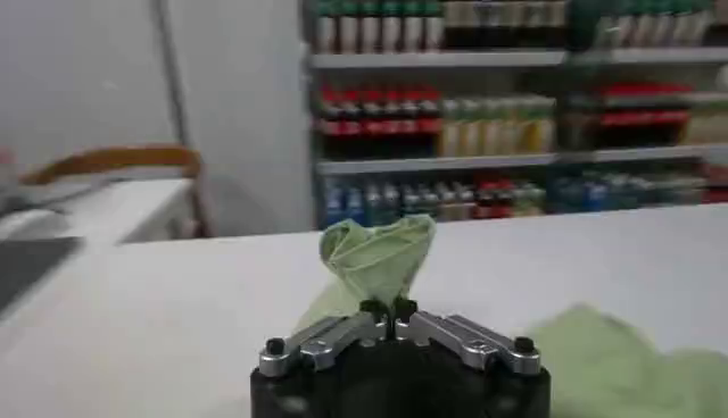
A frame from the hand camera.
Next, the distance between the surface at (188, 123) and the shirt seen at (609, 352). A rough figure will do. 1.9 metres
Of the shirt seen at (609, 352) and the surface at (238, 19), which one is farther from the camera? the surface at (238, 19)
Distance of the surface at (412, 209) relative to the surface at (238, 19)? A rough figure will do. 1.1 metres
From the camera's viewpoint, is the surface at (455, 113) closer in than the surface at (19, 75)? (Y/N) Y
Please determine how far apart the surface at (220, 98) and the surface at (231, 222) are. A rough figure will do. 0.6 metres
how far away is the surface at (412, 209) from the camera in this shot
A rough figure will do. 1.4 metres
